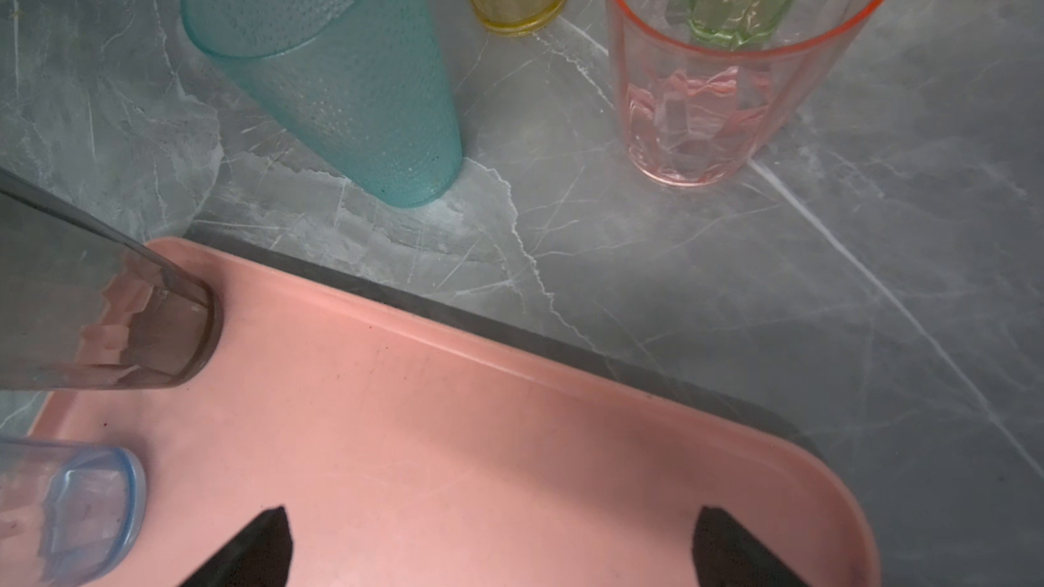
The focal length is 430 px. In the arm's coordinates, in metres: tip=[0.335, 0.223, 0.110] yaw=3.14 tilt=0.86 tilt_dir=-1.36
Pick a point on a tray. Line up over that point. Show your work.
Tray: pixel (491, 488)
Spot straight below the gripper: (537, 499)
Gap right in the picture ≈ -0.019 m
Gap up in the picture ≈ 0.004 m
Picture right, in the arm's axes = (cos(yaw), sin(yaw)) = (cos(3.14), sin(3.14)) = (-1.000, 0.002)
Picture up, in the arm's axes = (-sin(yaw), cos(yaw)) = (-0.002, -1.000)
Move = gap right · picture right + gap up · picture up = -0.019 · (-1.000, 0.002) + 0.004 · (-0.002, -1.000) = (0.019, -0.004) m
Target = tip + move = (0.335, 0.223) + (0.019, -0.004) = (0.354, 0.219) m
Length of the move = √(0.019² + (-0.004)²) = 0.019 m
Already lined up (within 0.02 m)? 0.019 < 0.02, so yes
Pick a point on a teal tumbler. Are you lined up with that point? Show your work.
Teal tumbler: pixel (338, 37)
Spot straight below the gripper: (537, 499)
Gap right in the picture ≈ -0.040 m
Gap up in the picture ≈ 0.126 m
Picture right, in the arm's axes = (cos(yaw), sin(yaw)) = (cos(3.14), sin(3.14)) = (-1.000, 0.002)
Picture up, in the arm's axes = (-sin(yaw), cos(yaw)) = (-0.002, -1.000)
Move = gap right · picture right + gap up · picture up = -0.040 · (-1.000, 0.002) + 0.126 · (-0.002, -1.000) = (0.040, -0.126) m
Target = tip + move = (0.335, 0.223) + (0.040, -0.126) = (0.375, 0.097) m
Length of the move = √(0.040² + (-0.126)²) = 0.132 m
Lined up (within 0.02 m)? 0.132 ≥ 0.02, so no
